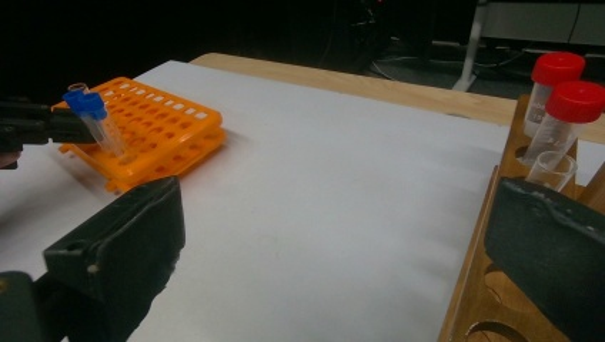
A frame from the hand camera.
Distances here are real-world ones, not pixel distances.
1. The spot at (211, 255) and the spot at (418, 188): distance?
around 19.3 centimeters
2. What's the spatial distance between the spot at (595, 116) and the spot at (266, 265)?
around 21.8 centimeters
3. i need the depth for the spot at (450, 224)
around 25.2 centimeters
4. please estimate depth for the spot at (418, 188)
around 28.6 centimeters
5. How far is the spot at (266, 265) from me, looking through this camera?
around 24.7 centimeters
